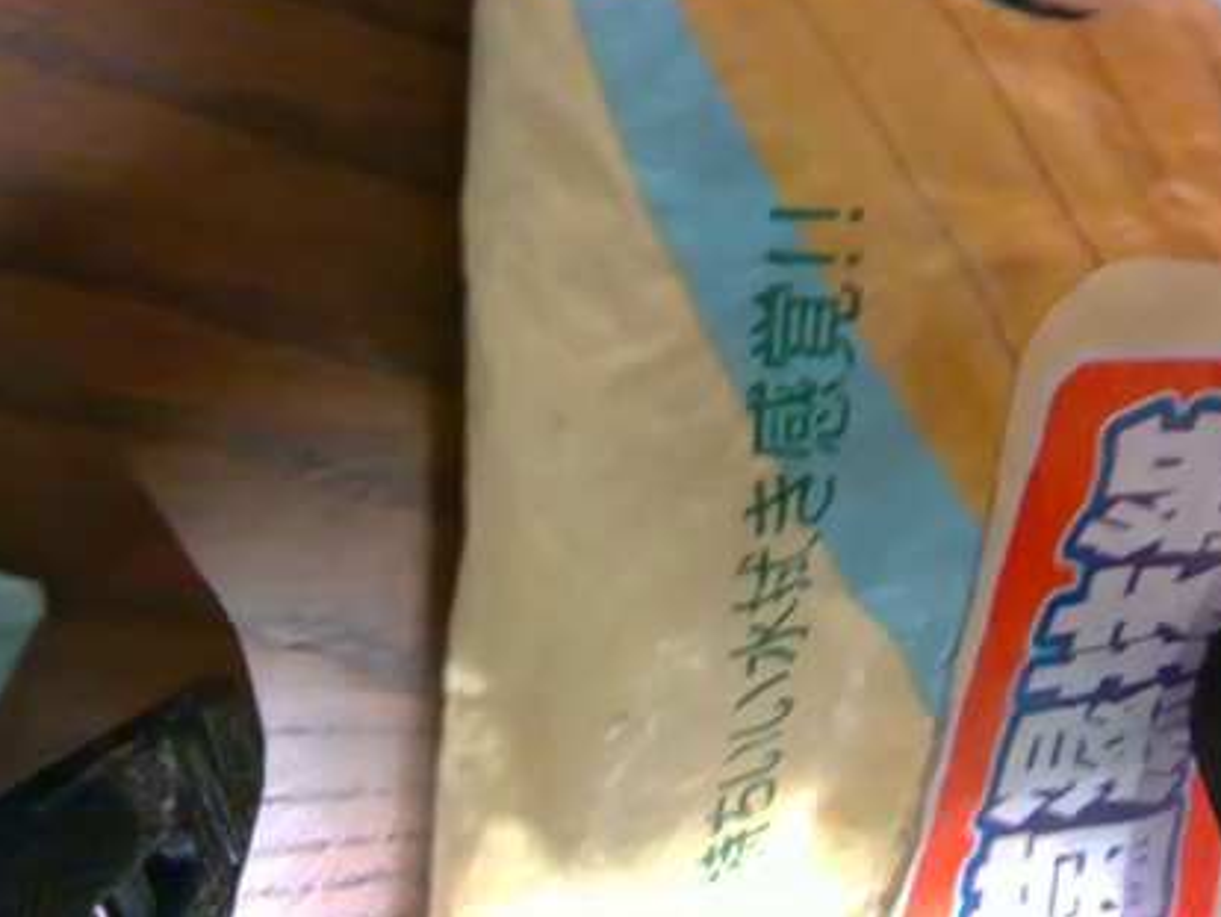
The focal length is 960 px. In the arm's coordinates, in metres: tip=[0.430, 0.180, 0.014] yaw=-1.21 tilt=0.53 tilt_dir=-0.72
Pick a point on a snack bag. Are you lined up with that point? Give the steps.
Snack bag: at (957, 190)
Where the gripper would land: (688, 745)
Offset right in the image ≈ 0.009 m
Offset up in the image ≈ 0.053 m
Image right, in the arm's axes = (cos(yaw), sin(yaw)) = (cos(-1.21), sin(-1.21)) = (0.353, -0.936)
Image up, in the arm's axes = (-sin(yaw), cos(yaw)) = (0.936, 0.353)
Move = offset right × image right + offset up × image up = 0.009 × (0.353, -0.936) + 0.053 × (0.936, 0.353) = (0.053, 0.010) m
Target = tip + move = (0.430, 0.180) + (0.053, 0.010) = (0.483, 0.190) m
Distance to move = √(0.053² + 0.010²) = 0.054 m
Lined up (within 0.02 m)? 0.054 ≥ 0.02, so no
